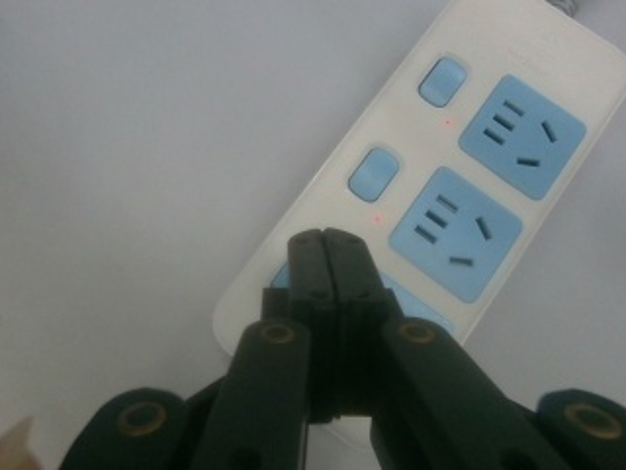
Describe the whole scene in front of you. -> Your dark gripper reaches up from the bottom of the view with its jaws together, covering part of a white power strip. The strip lies diagonally on a plain, pale grey surface and has blue socket panels, blue switches and small red lights. A bit of grey cord shows at the top, and something blurry and skin-toned is at the lower left edge.
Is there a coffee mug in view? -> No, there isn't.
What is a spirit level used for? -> A spirit level is used to check whether a surface is perfectly horizontal or vertical.
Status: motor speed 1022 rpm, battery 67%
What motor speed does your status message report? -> 1022 rpm
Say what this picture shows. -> A dark gripper is positioned over a white power strip with blue sockets and switches on a pale surface.
how far between point [552, 106] and the strip seen at [495, 147] -> 26 mm.
